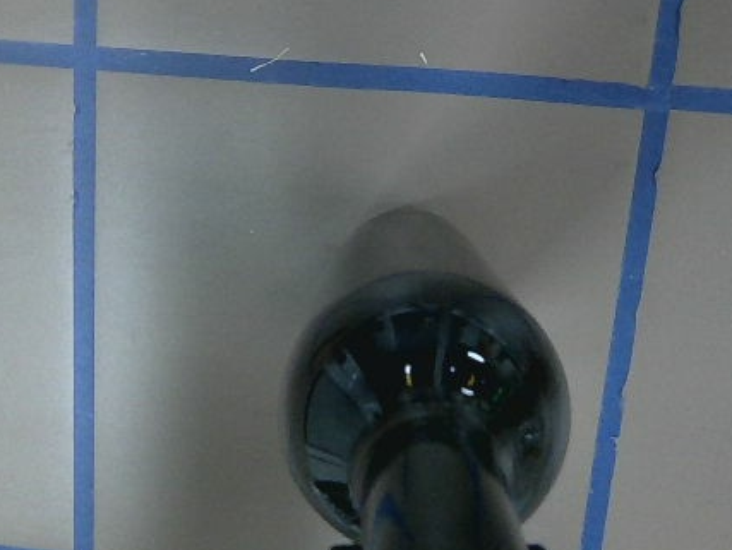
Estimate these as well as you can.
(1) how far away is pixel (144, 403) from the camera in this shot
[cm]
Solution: ~37 centimetres.
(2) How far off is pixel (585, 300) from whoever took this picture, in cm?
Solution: ~34 centimetres.
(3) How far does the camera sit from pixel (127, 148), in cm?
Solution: ~35 centimetres.
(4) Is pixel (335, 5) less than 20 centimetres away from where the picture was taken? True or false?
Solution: False.
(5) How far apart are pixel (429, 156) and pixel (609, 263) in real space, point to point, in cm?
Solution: ~9 centimetres.
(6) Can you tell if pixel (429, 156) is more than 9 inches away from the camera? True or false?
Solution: True.
